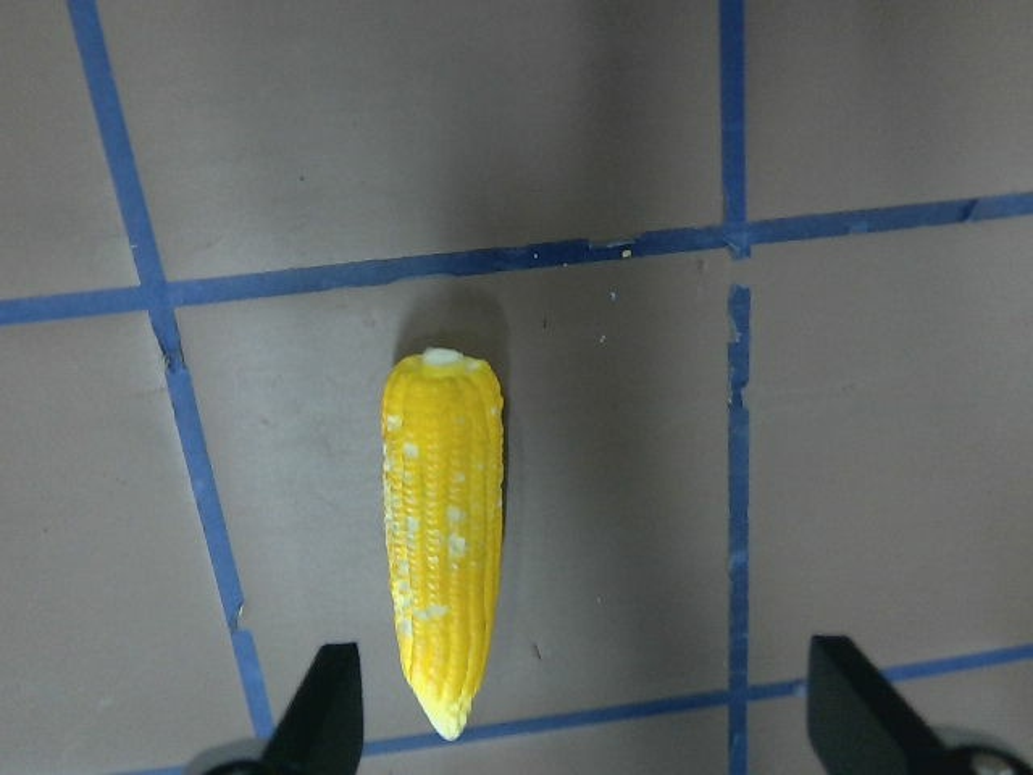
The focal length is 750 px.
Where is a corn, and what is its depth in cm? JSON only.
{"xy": [443, 396], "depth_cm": 27.7}
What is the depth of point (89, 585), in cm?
33.7
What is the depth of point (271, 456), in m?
0.33
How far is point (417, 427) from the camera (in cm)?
27.7
